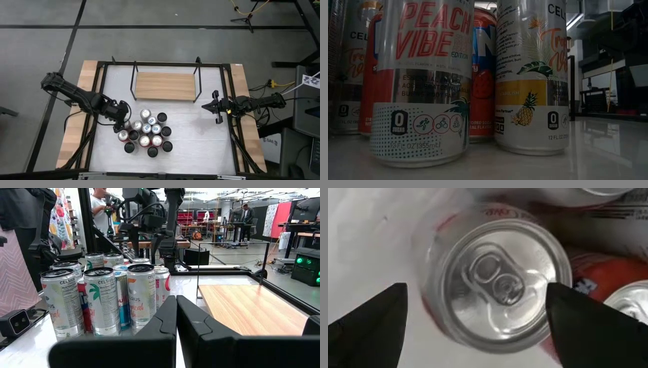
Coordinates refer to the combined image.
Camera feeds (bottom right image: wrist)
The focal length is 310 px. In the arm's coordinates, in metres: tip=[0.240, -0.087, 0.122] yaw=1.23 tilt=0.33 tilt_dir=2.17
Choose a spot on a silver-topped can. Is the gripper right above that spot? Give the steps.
Silver-topped can: at (496, 281)
Where the gripper would land: (471, 292)
Offset right in the picture ≈ 0.009 m
Offset up in the picture ≈ 0.003 m
Picture right, in the arm's axes = (cos(yaw), sin(yaw)) = (cos(1.23), sin(1.23)) = (0.334, 0.942)
Picture up, in the arm's axes = (-sin(yaw), cos(yaw)) = (-0.942, 0.334)
Move = offset right × picture right + offset up × picture up = 0.009 × (0.334, 0.942) + 0.003 × (-0.942, 0.334) = (0.000, 0.009) m
Target = tip + move = (0.240, -0.087) + (0.000, 0.009) = (0.240, -0.078) m
Distance to move = √(0.000² + 0.009²) = 0.009 m
Lined up (within 0.02 m)? 0.009 < 0.02, so yes
